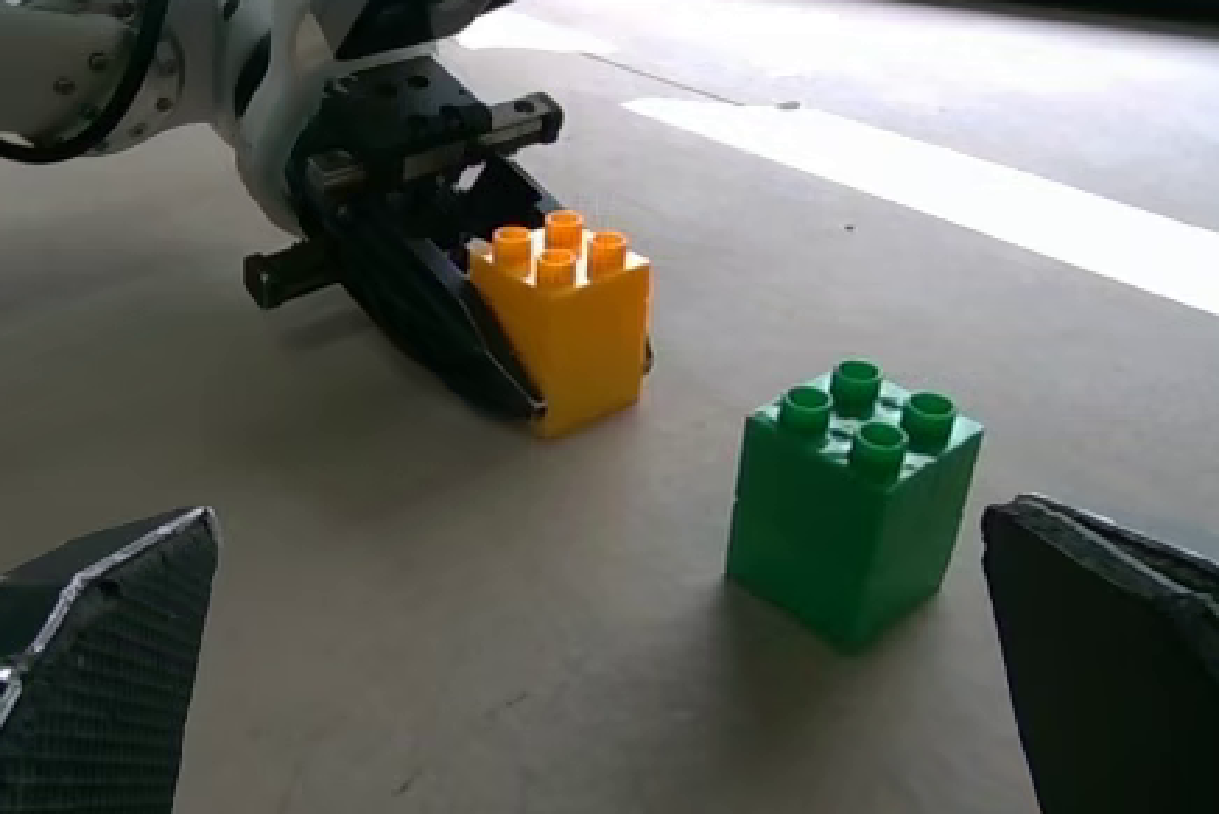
How wide is the green cube from the gripper's point of view? Around 4.2 cm, I'd say.
What distance separates the green cube from the camera? I'd say 18.9 cm.
